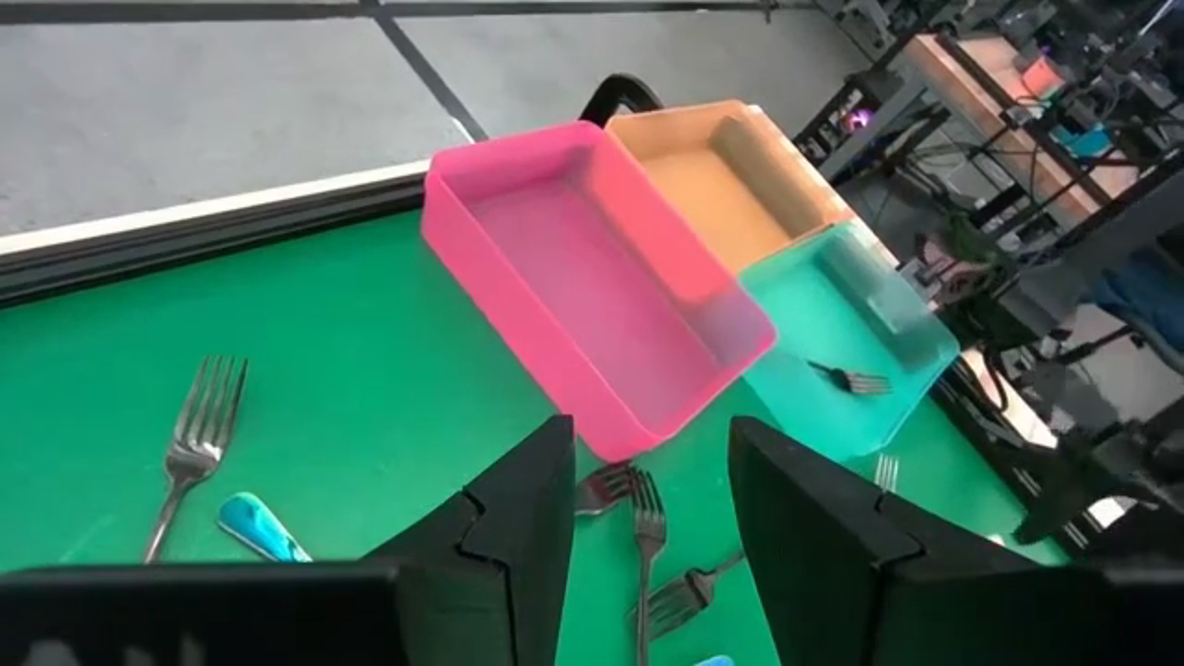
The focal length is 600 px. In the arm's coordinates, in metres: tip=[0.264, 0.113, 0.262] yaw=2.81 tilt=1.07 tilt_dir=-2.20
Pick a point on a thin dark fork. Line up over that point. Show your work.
Thin dark fork: at (204, 428)
Spot straight below the gripper: (367, 659)
Offset right in the picture ≈ -0.109 m
Offset up in the picture ≈ 0.101 m
Picture right, in the arm's axes = (cos(yaw), sin(yaw)) = (cos(2.81), sin(2.81)) = (-0.946, 0.326)
Picture up, in the arm's axes = (-sin(yaw), cos(yaw)) = (-0.326, -0.946)
Move = offset right * picture right + offset up * picture up = -0.109 * (-0.946, 0.326) + 0.101 * (-0.326, -0.946) = (0.070, -0.131) m
New position = tip + move = (0.264, 0.113) + (0.070, -0.131) = (0.334, -0.018) m
Distance to move = sqrt(0.070^2 + (-0.131)^2) = 0.149 m
Lined up to begin with (within 0.02 m)? 0.149 >= 0.02, so no
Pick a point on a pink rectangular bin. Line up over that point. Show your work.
Pink rectangular bin: at (626, 320)
Spot straight below the gripper: (367, 659)
Offset right in the picture ≈ 0.154 m
Offset up in the picture ≈ 0.271 m
Picture right, in the arm's axes = (cos(yaw), sin(yaw)) = (cos(2.81), sin(2.81)) = (-0.946, 0.326)
Picture up, in the arm's axes = (-sin(yaw), cos(yaw)) = (-0.326, -0.946)
Move = offset right * picture right + offset up * picture up = 0.154 * (-0.946, 0.326) + 0.271 * (-0.326, -0.946) = (-0.234, -0.206) m
New position = tip + move = (0.264, 0.113) + (-0.234, -0.206) = (0.030, -0.093) m
Distance to move = sqrt((-0.234)^2 + (-0.206)^2) = 0.312 m
Lined up to begin with (within 0.02 m)? 0.312 >= 0.02, so no
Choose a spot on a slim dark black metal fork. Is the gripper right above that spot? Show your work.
Slim dark black metal fork: at (648, 502)
Spot straight below the gripper: (367, 659)
Offset right in the picture ≈ 0.162 m
Offset up in the picture ≈ 0.108 m
Picture right, in the arm's axes = (cos(yaw), sin(yaw)) = (cos(2.81), sin(2.81)) = (-0.946, 0.326)
Picture up, in the arm's axes = (-sin(yaw), cos(yaw)) = (-0.326, -0.946)
Move = offset right * picture right + offset up * picture up = 0.162 * (-0.946, 0.326) + 0.108 * (-0.326, -0.946) = (-0.188, -0.049) m
New position = tip + move = (0.264, 0.113) + (-0.188, -0.049) = (0.076, 0.064) m
Distance to move = sqrt((-0.188)^2 + (-0.049)^2) = 0.194 m
Lined up (within 0.02 m)? 0.194 >= 0.02, so no
